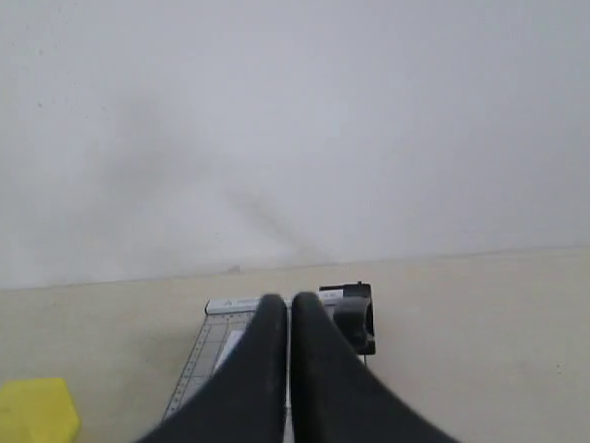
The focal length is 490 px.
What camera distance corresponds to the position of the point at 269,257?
726 millimetres

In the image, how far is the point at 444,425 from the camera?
1.441 ft

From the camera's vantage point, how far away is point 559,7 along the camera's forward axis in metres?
0.544

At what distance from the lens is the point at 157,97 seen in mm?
640

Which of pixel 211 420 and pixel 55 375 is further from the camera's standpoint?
pixel 55 375

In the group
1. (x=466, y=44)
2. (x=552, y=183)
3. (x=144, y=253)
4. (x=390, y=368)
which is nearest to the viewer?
(x=390, y=368)

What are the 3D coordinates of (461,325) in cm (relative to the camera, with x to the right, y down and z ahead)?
(18.2, 11.4, 55.3)

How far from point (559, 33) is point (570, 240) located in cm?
26.7

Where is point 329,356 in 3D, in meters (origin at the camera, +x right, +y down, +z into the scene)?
(0.006, 0.023, 0.088)

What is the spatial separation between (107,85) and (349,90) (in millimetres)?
314

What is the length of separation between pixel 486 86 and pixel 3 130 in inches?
25.23

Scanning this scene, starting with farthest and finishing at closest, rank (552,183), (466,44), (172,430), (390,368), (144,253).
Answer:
(144,253), (552,183), (466,44), (390,368), (172,430)

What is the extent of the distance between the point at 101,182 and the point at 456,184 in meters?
0.488

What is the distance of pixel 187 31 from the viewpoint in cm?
59.8

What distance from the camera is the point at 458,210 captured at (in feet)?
2.169

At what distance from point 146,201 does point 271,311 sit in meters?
0.638

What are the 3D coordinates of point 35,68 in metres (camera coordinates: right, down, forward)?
(-0.339, -0.200, 0.641)

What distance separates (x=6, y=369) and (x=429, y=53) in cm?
63.1

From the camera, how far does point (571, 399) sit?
444 millimetres

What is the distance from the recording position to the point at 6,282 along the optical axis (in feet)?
2.617

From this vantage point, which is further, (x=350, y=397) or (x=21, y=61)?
(x=21, y=61)

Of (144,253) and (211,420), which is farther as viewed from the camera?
(144,253)

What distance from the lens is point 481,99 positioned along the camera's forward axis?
597mm
